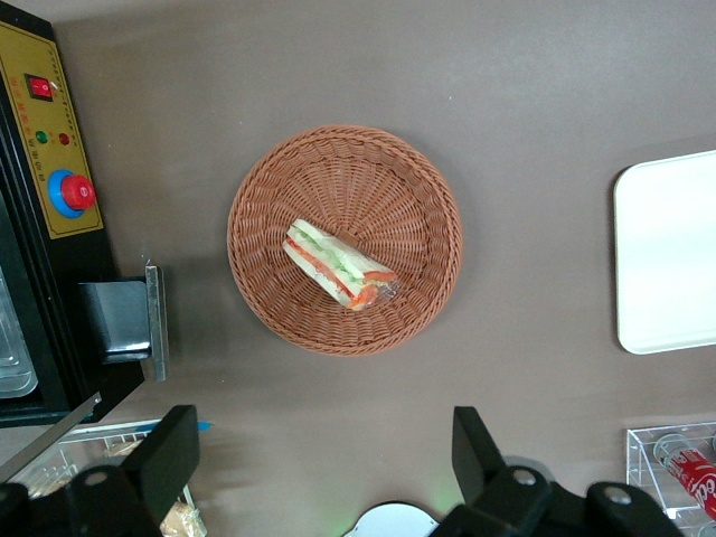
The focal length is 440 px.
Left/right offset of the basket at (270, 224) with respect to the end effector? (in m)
left: 0.106

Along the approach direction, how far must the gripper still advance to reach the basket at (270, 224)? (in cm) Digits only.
42.8

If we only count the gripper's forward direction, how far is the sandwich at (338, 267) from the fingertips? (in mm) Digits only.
339

